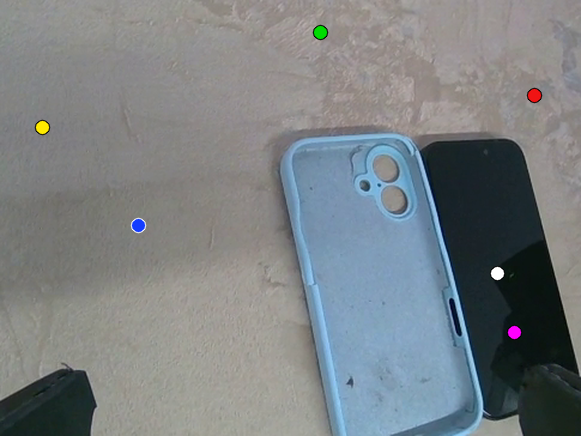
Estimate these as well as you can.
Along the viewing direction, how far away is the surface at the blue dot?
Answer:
20.0 cm
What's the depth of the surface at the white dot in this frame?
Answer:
24.7 cm
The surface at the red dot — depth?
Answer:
30.5 cm
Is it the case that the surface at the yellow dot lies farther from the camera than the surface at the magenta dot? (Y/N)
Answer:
N
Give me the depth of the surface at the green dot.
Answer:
25.8 cm
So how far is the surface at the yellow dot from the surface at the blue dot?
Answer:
5.7 cm
